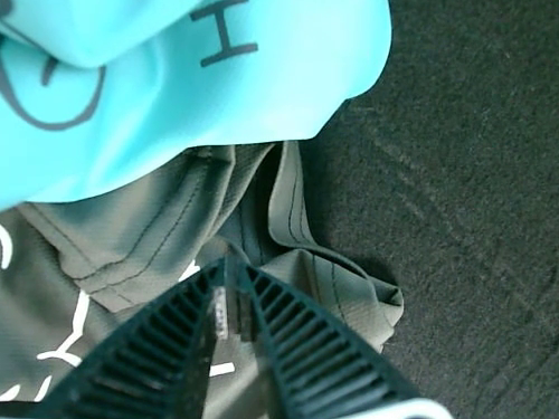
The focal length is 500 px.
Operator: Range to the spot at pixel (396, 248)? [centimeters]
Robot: 24.1 centimeters
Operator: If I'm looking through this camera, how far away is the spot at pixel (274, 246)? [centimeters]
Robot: 20.3 centimeters
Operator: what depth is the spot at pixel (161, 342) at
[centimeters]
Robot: 9.8 centimeters
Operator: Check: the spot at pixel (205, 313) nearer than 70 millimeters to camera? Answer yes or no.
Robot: no
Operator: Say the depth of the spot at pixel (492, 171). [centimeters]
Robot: 23.6 centimeters
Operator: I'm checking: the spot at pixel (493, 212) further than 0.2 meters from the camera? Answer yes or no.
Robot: yes
